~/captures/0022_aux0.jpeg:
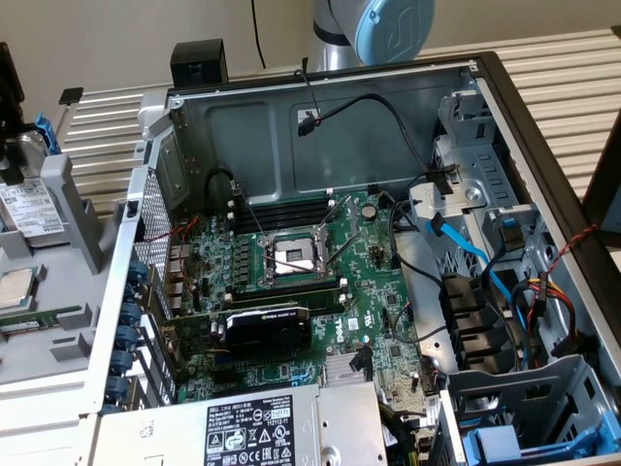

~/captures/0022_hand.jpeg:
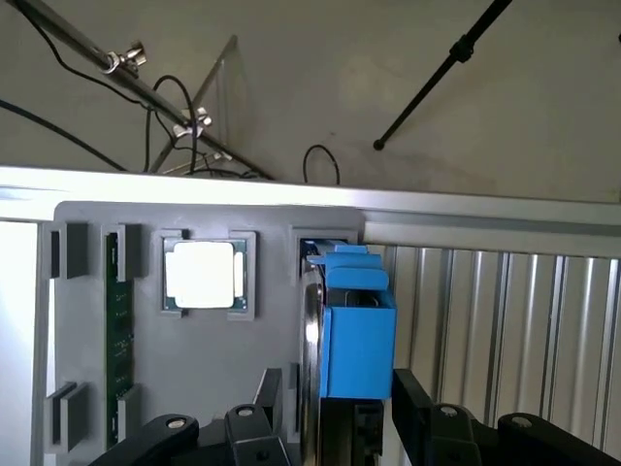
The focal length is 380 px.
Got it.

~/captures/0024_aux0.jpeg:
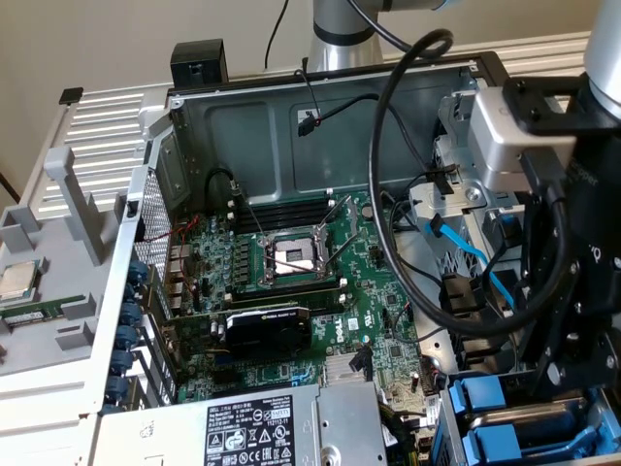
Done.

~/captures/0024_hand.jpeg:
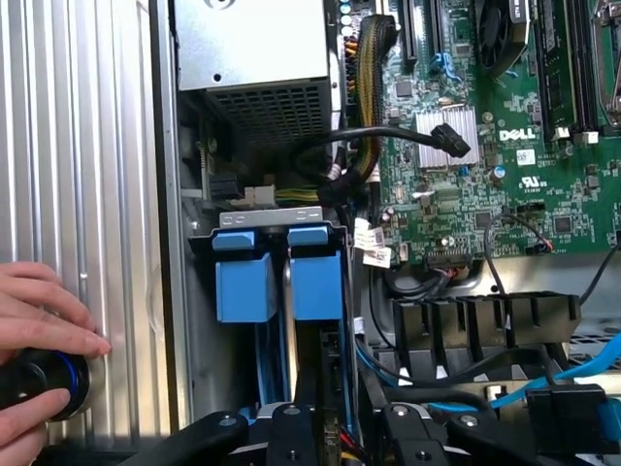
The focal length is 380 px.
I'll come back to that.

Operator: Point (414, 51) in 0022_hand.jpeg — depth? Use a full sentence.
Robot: Relative to the camera, point (414, 51) in 0022_hand.jpeg sits at a depth of 1.07 meters.
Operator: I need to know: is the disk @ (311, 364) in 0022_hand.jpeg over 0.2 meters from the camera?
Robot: no
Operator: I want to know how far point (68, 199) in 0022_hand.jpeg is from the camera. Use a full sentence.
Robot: From where the picture was taken, point (68, 199) in 0022_hand.jpeg is about 0.26 meters away.
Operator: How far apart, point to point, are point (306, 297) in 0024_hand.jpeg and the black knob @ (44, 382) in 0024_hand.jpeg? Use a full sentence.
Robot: The black knob @ (44, 382) in 0024_hand.jpeg lies at a distance from point (306, 297) in 0024_hand.jpeg of about 0.25 meters.
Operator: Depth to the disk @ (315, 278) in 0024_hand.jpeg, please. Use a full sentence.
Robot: The camera depth at the disk @ (315, 278) in 0024_hand.jpeg is 0.16 meters.
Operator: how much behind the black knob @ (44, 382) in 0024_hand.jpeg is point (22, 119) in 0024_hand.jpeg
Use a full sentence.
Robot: Compared with the black knob @ (44, 382) in 0024_hand.jpeg, point (22, 119) in 0024_hand.jpeg is farther from the lens by 0.07 meters.
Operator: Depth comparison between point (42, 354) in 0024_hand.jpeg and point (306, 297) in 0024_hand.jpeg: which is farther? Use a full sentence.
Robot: As for point (42, 354) in 0024_hand.jpeg and point (306, 297) in 0024_hand.jpeg, the farther away is point (42, 354) in 0024_hand.jpeg.
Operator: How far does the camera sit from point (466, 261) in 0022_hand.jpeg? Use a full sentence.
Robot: The camera depth at point (466, 261) in 0022_hand.jpeg is 0.27 meters.
